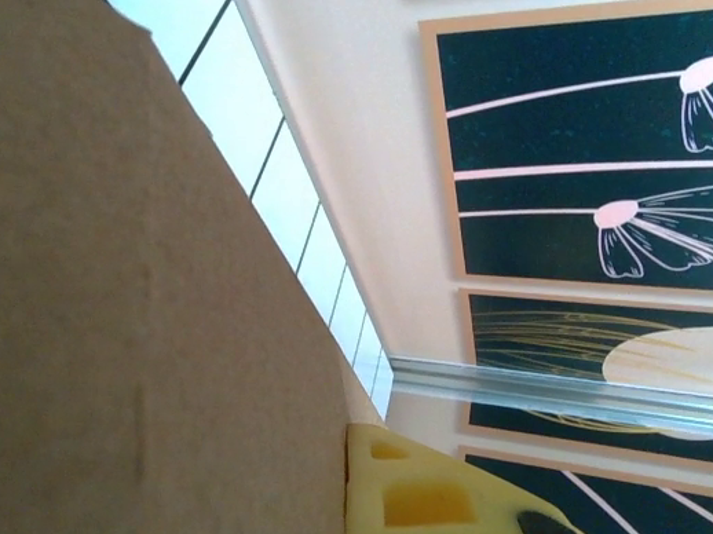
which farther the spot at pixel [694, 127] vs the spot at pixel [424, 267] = the spot at pixel [424, 267]
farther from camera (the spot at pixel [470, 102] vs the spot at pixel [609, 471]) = the spot at pixel [609, 471]
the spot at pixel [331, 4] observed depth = 36 cm
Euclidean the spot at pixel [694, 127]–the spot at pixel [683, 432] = 52 cm
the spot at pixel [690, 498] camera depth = 71 cm
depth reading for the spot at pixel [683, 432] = 75 cm
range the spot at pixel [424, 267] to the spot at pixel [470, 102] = 24 cm
